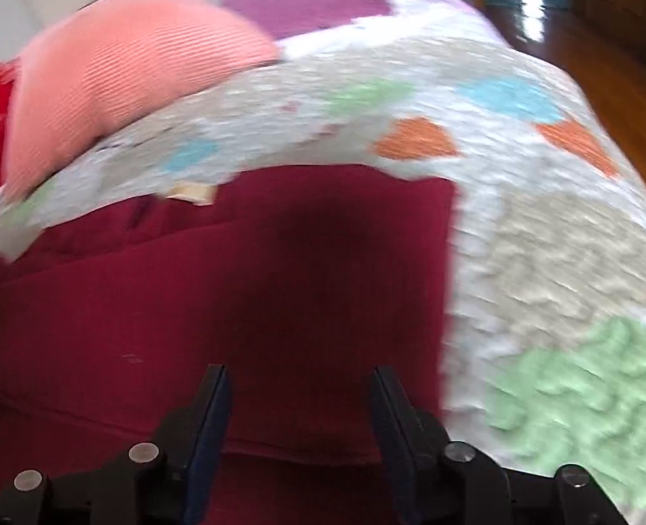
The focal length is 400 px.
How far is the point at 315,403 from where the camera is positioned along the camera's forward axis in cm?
14.9

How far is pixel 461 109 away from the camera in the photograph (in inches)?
11.51

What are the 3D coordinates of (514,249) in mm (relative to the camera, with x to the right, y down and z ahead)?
(103, -7, 197)

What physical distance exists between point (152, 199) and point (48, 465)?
0.222 meters

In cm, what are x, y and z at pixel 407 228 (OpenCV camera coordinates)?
(4.1, -1.6, 19.1)

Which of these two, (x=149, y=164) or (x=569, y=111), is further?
(x=149, y=164)

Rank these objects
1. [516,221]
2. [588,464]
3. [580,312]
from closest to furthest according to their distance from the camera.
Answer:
[588,464]
[580,312]
[516,221]

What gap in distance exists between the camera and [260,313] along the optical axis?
0.596 feet

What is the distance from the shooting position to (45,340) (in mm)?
204

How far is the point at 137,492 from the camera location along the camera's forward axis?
0.199 ft

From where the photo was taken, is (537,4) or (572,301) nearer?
(572,301)

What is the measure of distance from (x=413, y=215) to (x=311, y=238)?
0.052 meters

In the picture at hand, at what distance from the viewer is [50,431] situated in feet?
0.569

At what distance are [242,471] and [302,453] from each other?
0.029 m

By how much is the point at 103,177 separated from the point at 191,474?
0.399 meters

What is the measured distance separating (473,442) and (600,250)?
12.8cm

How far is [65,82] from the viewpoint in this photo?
0.380m

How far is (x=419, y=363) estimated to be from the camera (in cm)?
15.1

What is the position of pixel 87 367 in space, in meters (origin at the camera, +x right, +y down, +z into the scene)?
(-0.128, 0.058, 0.187)

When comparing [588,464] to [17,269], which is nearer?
[588,464]

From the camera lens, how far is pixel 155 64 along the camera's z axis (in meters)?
0.415

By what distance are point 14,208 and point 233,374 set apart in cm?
46.1

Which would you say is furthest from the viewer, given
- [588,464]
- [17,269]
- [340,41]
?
[340,41]
